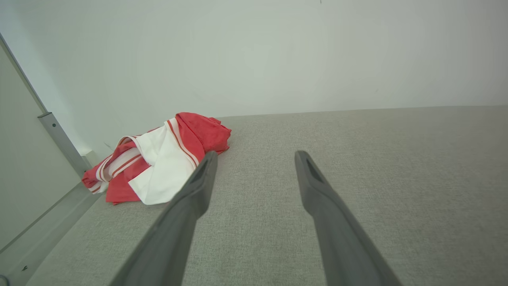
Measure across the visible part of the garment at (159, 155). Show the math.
Actual size: about 19.7 cm
Endpoints: (109, 201), (204, 116)
Apparent size = sqrt((204 - 109)^2 + (201 - 116)^2) = 127 px
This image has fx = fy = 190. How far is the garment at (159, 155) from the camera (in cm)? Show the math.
Distance from the camera = focal length * actual size / apparent size = 190 * 19.7 / 127 = 29.5 cm
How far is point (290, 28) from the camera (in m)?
0.541
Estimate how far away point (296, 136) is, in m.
0.362
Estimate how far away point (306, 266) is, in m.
0.183
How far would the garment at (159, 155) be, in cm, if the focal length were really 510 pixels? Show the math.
Distance from the camera = focal length * actual size / apparent size = 510 * 19.7 / 127 = 79.1 cm
